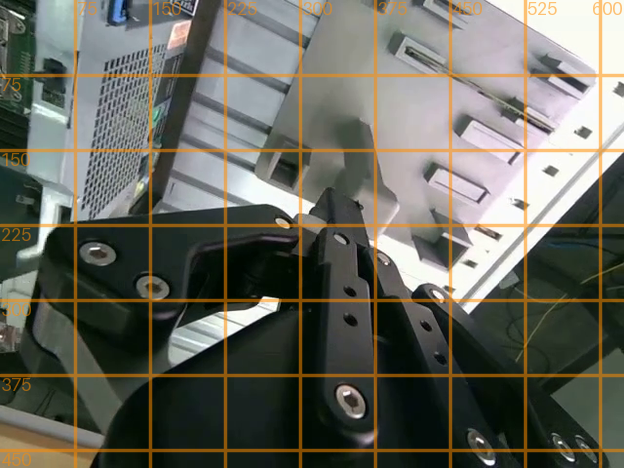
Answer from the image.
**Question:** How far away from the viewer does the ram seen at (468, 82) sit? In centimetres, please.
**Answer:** Roughly 30.6 cm from the viewpoint.

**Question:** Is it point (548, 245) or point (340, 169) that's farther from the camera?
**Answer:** Point (548, 245), it's more distant.

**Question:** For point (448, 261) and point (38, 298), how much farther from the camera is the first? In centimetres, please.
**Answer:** It's 28.7 cm deeper.

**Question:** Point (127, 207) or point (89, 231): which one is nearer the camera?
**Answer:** Pretty sure it's point (89, 231).

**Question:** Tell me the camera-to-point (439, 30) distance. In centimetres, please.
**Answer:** Somewhere near 29.0 cm.

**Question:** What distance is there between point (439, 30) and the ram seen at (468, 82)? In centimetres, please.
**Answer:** ~4.7 cm

